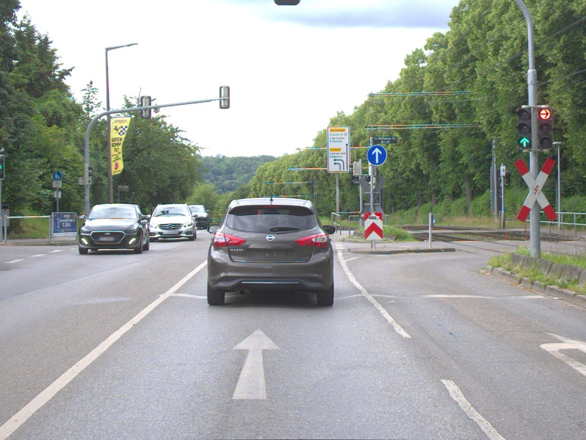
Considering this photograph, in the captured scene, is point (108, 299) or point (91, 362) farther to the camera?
point (108, 299)

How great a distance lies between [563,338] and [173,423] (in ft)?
21.3

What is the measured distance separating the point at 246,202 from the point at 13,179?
1170 inches

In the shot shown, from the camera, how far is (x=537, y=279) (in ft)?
72.2

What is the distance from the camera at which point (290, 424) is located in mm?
8355

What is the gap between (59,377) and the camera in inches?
418

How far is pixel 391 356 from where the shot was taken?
39.0 feet

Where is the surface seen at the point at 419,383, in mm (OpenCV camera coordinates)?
(1040, 1331, 10296)

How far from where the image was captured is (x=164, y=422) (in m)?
8.57

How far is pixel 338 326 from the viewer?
15.0 meters

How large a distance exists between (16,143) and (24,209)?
2.98 metres

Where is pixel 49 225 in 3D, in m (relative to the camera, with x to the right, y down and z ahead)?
(-10.96, 0.23, 56.52)

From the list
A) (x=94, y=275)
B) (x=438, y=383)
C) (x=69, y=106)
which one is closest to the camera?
(x=438, y=383)

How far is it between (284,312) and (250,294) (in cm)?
50

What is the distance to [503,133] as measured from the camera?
225 ft

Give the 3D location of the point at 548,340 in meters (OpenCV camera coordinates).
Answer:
(2.75, 1.29, 13.51)

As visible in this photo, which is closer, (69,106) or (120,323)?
(120,323)

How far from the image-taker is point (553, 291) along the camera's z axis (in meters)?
20.4

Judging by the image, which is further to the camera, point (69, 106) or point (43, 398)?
point (69, 106)

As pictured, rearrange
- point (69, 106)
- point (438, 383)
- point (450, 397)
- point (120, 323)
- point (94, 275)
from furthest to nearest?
point (69, 106)
point (94, 275)
point (120, 323)
point (438, 383)
point (450, 397)

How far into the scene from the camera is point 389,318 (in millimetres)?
15659

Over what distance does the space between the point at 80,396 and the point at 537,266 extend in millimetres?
15675

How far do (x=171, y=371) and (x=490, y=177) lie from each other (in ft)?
228
